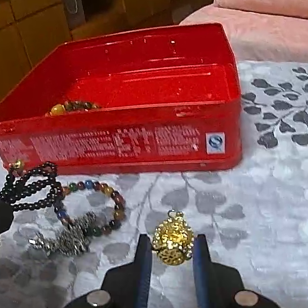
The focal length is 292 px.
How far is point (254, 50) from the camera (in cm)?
68.5
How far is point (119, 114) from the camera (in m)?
0.218
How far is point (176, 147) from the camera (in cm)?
23.7
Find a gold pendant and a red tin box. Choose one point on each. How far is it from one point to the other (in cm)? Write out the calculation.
Gold pendant: at (172, 238), depth ≈ 12.7 cm
Red tin box: at (134, 143), depth ≈ 23.7 cm
Gap in the image plane ≈ 6.3 cm
Depth gap = 23.7 − 12.7 = 11.0 cm
Straight-line distance = √(gap in the image plane² + depth gap²) = √(6.3² + 11.0²) = 12.7 cm
